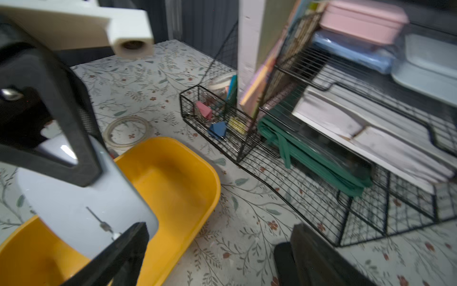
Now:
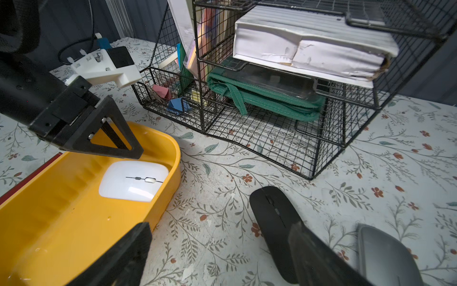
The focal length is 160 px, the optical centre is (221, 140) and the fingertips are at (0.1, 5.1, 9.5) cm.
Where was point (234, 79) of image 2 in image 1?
[284, 130]
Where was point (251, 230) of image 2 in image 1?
[270, 284]
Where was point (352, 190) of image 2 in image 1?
[376, 271]
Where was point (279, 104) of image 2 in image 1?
[324, 168]
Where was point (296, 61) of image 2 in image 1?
[358, 141]
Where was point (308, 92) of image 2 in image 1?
[354, 164]
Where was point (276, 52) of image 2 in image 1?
[338, 125]
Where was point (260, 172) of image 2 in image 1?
[286, 222]
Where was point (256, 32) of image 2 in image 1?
[324, 103]
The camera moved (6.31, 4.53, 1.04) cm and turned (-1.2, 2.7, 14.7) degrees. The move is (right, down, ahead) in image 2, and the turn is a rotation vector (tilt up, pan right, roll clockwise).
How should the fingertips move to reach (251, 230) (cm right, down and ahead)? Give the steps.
Match in image 1: (270, 284)
Lens distortion: small
Corrected for the turn = (270, 284) rotated by (1.2, -2.7, -14.7) degrees = (294, 260)
Disparity in x = 294 - 251 = 43 px
Pixels from centre = 294 - 221 = 73 px
Depth = (focal length * move right - pixels from centre * move ahead) / disparity = (160 * 6.31 - 73 * 1.04) / 43 = (1009.6 - 75.92) / 43 = 933.68 / 43 = 21.7 cm
Right of the camera: about 4.0 cm
Down from the camera: about 11.4 cm
From the fingertips = (right, down, depth) - fingertips = (4.0, 11.4, 21.7) - (0.1, 5.1, 9.5) = (3.9, 6.3, 12.2) cm
Is that point where the fingertips would close? no
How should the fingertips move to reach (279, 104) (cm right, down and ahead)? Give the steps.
Match in image 1: (324, 168)
Lens distortion: small
Corrected for the turn = (324, 168) rotated by (1.2, -2.7, -14.7) degrees = (317, 139)
Disparity in x = 317 - 279 = 38 px
Pixels from centre = 317 - 221 = 96 px
Depth = (focal length * move right - pixels from centre * move ahead) / disparity = (160 * 6.31 - 96 * 1.04) / 38 = (1009.6 - 99.84) / 38 = 909.76 / 38 = 23.9 cm
Right of the camera: about 8.6 cm
Down from the camera: about -4.9 cm
From the fingertips = (right, down, depth) - fingertips = (8.6, -4.9, 23.9) - (0.1, 5.1, 9.5) = (8.5, -10.0, 14.4) cm
Is that point where the fingertips would close? no
